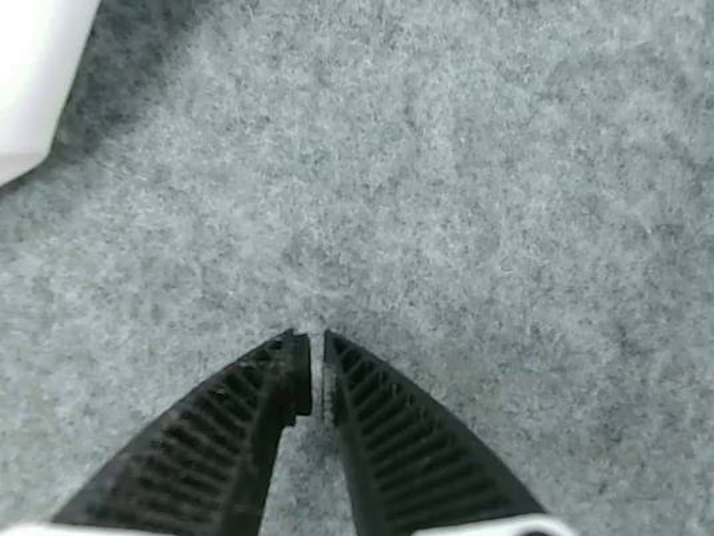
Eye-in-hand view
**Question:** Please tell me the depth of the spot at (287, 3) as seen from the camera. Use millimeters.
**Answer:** 139mm

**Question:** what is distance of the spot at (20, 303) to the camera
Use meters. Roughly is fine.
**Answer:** 0.13m

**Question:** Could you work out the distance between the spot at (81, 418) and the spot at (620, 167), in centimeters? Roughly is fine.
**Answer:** 14cm

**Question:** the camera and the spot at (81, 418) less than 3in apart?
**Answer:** No

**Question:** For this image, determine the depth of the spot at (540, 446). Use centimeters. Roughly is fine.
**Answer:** 14cm

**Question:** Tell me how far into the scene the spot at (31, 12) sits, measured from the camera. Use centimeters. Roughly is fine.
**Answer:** 12cm

